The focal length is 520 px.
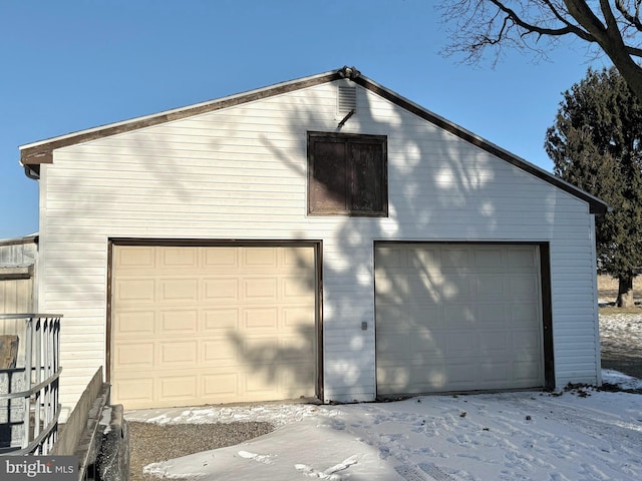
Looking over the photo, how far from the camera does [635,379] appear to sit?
31.0 ft

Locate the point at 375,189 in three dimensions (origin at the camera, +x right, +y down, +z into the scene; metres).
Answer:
(0.86, -0.80, 8.28)

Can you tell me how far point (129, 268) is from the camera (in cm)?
757

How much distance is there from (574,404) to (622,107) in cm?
1944

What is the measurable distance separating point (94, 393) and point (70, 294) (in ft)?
12.4

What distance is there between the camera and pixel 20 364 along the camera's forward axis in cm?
486

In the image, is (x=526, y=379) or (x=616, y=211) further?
(x=616, y=211)

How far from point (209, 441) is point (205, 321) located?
2.19m

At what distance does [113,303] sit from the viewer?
24.4ft

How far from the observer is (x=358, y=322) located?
8.01 meters

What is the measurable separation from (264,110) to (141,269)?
2968mm

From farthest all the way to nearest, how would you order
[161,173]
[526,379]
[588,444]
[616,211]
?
[616,211] > [526,379] > [161,173] > [588,444]

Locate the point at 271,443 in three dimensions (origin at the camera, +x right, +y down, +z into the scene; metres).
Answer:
(-0.54, 2.21, 5.70)

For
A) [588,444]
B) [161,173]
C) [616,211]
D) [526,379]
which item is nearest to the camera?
[588,444]

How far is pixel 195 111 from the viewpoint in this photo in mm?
7656

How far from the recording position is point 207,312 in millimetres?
7797

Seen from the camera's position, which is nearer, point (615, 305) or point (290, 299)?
point (290, 299)

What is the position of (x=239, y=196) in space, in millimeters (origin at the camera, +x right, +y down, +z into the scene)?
(-1208, -645, 7754)

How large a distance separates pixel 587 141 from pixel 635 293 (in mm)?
14850

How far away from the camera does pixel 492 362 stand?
343 inches

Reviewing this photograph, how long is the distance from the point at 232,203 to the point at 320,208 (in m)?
1.34

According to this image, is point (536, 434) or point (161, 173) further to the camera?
point (161, 173)

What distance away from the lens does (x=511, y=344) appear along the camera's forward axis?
348 inches
